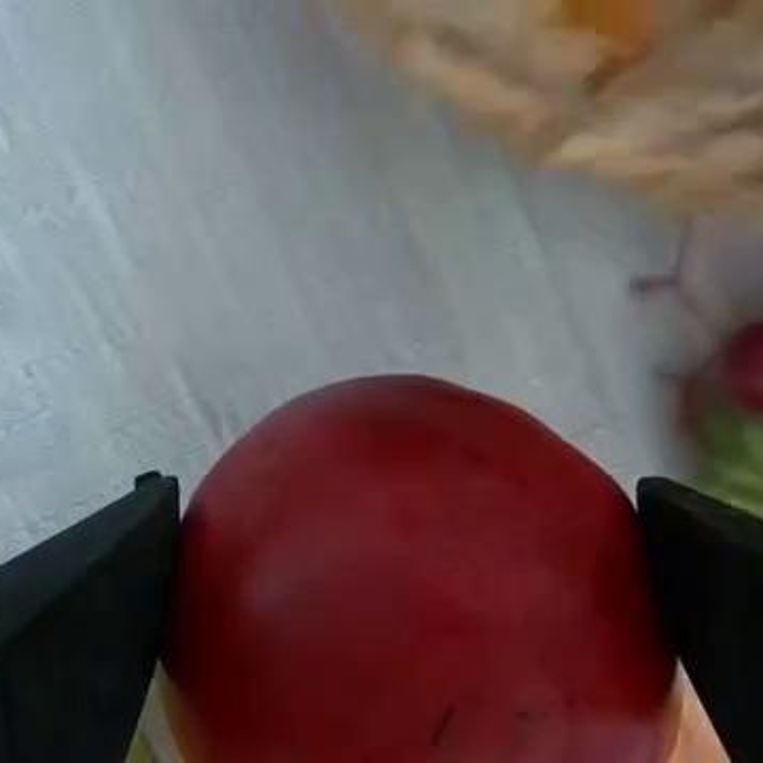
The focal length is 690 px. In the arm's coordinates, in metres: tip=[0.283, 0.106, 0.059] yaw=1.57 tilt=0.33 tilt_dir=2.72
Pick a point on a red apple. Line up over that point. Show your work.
Red apple: at (412, 554)
Where the gripper would land: (420, 504)
Error right in the image ≈ -0.007 m
Error up in the image ≈ 0.000 m
Image right, in the arm's axes = (cos(yaw), sin(yaw)) = (cos(1.57), sin(1.57)) = (0.001, 1.000)
Image up, in the arm's axes = (-sin(yaw), cos(yaw)) = (-1.000, 0.001)
Move = error right × image right + error up × image up = -0.007 × (0.001, 1.000) + 0.000 × (-1.000, 0.001) = (0.000, -0.007) m
Target = tip + move = (0.283, 0.106) + (0.000, -0.007) = (0.283, 0.099) m
Distance to move = √(0.000² + (-0.007)²) = 0.007 m
Lined up to begin with (within 0.02 m)? 0.007 < 0.02, so yes
